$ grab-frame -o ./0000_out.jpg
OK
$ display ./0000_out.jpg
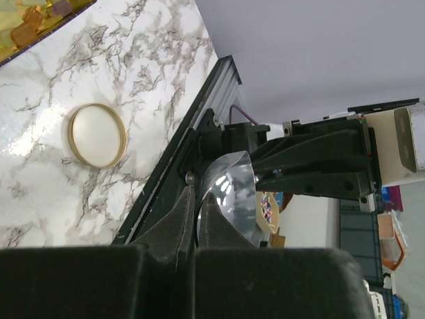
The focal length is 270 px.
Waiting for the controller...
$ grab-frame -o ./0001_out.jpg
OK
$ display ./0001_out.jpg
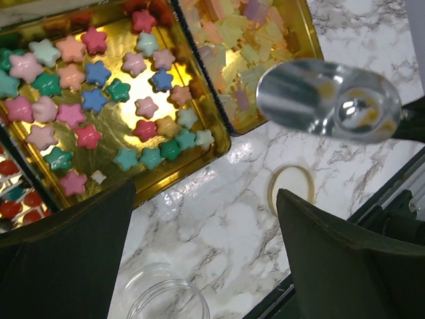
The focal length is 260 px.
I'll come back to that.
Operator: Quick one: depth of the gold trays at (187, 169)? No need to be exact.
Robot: 11 inches
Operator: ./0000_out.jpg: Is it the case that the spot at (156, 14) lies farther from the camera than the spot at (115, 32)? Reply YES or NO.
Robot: YES
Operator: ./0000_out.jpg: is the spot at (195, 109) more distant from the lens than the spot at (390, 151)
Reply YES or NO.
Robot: YES
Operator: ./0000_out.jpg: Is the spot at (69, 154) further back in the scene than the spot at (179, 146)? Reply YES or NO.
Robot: NO
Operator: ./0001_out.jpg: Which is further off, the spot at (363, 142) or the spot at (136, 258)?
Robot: The spot at (136, 258)
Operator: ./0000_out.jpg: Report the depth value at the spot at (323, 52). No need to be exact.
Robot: 26 inches
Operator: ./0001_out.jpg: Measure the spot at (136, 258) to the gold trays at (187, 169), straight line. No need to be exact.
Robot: 5 inches
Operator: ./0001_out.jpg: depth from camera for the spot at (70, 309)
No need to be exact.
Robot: 3 inches
